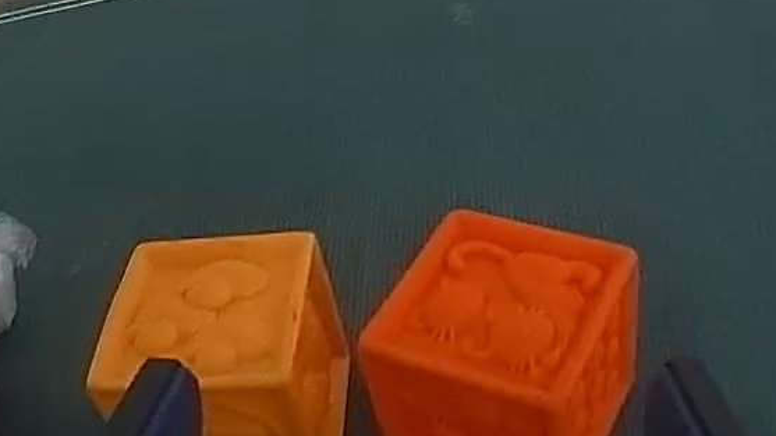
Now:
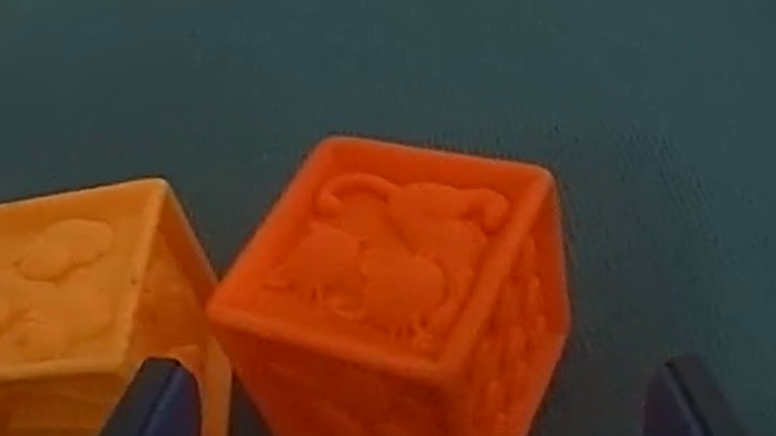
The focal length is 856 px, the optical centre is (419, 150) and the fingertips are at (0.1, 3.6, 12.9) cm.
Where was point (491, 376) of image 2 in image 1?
[580, 410]
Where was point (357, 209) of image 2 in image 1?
[480, 270]
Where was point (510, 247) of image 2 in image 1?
[604, 308]
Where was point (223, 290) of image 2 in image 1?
[372, 327]
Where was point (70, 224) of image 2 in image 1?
[227, 264]
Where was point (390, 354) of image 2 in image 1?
[511, 385]
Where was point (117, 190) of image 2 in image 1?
[270, 238]
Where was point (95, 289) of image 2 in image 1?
[257, 320]
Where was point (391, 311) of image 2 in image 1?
[512, 352]
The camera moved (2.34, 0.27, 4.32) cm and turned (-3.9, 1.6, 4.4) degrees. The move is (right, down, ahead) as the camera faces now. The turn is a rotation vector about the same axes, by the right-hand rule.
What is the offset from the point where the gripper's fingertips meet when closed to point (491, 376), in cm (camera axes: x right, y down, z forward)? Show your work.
Same point in image 1: (580, 410)
Lens distortion: too large to triangulate
Depth by eye ≈ 15.4 cm
Right of the camera = (x − centre x) × depth / focal length = (491 − 419) × 15.4 / 856 = 1.3 cm
Down from the camera = (y − centre y) × depth / focal length = (376 − 150) × 15.4 / 856 = 4.1 cm
From the fingertips = (right, down, depth) − fingertips = (1.3, 4.1, 15.4) − (0.1, 3.6, 12.9) = (1.2, 0.5, 2.5) cm
If I closed now, would that point be between the fingertips? no
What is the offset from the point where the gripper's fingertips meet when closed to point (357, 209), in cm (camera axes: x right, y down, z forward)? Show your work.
Same point in image 1: (480, 270)
Lens distortion: small
With the camera's turn undone = (480, 270) rotated by (3.9, -1.6, -4.4) degrees = (462, 207)
Parallax in x = 462 − 357 = 105 px
Pixels from centre = 462 − 419 = 43 px
Depth = (focal length × move right − pixels from centre × move ahead) / parallax = (856 × 2.34 − 43 × 4.32) / 105 = (2003.04 − 185.76) / 105 = 1817.28 / 105 = 17.3 cm
Right of the camera = (x − centre x) × depth / focal length = (357 − 419) × 17.3 / 856 = -1.3 cm
Down from the camera = (y − centre y) × depth / focal length = (209 − 150) × 17.3 / 856 = 1.2 cm
From the fingertips = (right, down, depth) − fingertips = (-1.3, 1.2, 17.3) − (0.1, 3.6, 12.9) = (-1.4, -2.4, 4.4) cm
If I closed now, would that point be between the fingertips? no
